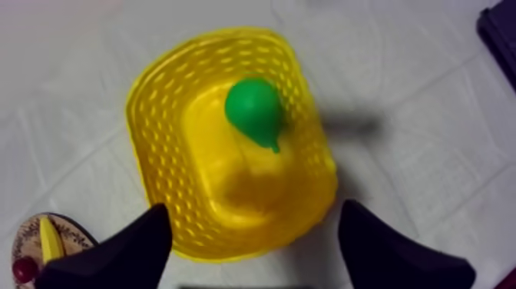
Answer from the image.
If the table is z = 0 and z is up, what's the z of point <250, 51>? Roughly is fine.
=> 65 mm
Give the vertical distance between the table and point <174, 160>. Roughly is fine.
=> 36 mm
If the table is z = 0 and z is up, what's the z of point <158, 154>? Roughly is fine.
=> 64 mm
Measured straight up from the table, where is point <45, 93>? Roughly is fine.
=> 0 mm
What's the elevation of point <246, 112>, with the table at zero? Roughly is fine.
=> 37 mm
